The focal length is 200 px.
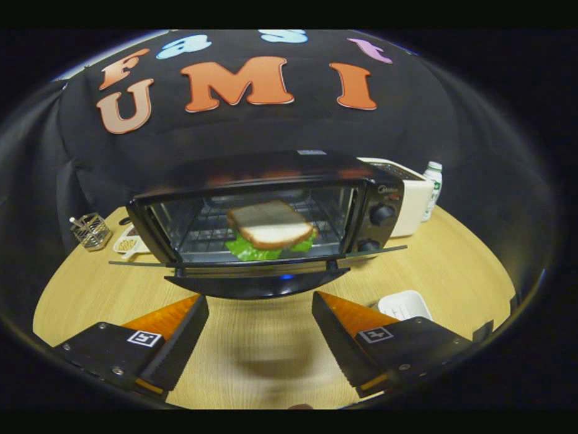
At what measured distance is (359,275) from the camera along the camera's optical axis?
0.341 metres

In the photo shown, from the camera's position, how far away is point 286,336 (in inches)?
9.37

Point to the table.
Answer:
(452, 263)

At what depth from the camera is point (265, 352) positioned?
212 millimetres

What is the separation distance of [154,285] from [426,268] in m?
0.550

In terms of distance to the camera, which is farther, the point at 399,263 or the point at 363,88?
the point at 363,88

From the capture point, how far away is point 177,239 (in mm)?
309

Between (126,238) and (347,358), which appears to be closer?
(347,358)

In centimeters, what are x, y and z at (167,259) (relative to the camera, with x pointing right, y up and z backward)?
(-20.3, -8.0, -29.1)

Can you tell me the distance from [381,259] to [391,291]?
0.088 m

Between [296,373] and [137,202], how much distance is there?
334 mm

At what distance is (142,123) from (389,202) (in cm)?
84.9

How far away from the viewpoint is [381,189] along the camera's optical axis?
9.16 inches

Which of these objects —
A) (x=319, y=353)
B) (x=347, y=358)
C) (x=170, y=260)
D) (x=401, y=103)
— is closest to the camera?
(x=347, y=358)

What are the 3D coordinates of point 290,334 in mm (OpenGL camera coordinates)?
(9, -188, -240)

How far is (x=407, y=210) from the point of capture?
0.356 m

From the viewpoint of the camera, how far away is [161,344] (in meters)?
0.063

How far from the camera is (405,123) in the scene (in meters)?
0.682
